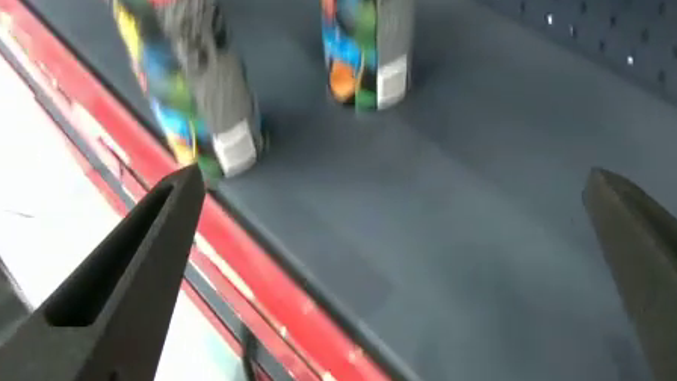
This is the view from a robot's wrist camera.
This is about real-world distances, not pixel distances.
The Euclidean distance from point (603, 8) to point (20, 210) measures 1.514 m.
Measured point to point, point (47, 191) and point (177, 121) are 1.357 m apart.
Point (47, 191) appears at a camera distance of 1.424 m.
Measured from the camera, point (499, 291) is 0.284 m away.
